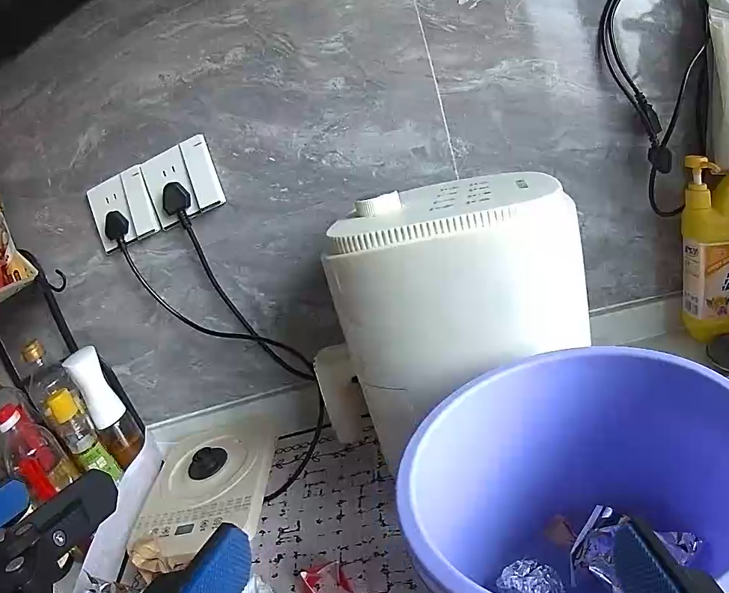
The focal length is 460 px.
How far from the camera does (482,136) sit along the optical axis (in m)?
0.488

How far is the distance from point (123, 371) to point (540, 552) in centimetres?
57.3

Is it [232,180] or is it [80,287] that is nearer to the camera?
[232,180]

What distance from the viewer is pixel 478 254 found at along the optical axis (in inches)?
11.42

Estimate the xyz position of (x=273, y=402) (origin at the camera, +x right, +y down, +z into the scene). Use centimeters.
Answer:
(-12.1, 13.5, 58.7)

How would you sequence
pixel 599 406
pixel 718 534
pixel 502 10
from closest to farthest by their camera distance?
pixel 718 534 → pixel 599 406 → pixel 502 10

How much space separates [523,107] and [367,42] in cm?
18.8

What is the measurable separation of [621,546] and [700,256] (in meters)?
0.509

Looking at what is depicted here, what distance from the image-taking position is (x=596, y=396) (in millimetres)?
262

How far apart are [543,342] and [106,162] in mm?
531

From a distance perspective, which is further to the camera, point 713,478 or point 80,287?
point 80,287

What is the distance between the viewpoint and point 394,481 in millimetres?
436

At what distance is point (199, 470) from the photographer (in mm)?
508

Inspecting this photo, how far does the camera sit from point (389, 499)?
0.414 m

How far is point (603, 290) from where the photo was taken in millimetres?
537

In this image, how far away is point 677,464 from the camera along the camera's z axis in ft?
0.735

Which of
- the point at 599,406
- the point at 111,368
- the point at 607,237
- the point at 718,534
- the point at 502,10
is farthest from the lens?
the point at 111,368

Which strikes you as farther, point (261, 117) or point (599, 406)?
point (261, 117)

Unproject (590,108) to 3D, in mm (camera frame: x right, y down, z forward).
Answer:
(251, -236, 467)

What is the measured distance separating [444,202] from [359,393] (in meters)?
0.226

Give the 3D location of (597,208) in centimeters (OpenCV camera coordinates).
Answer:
(27.6, -11.8, 50.5)

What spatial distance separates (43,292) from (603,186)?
0.726 meters

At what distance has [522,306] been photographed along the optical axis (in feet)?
0.984
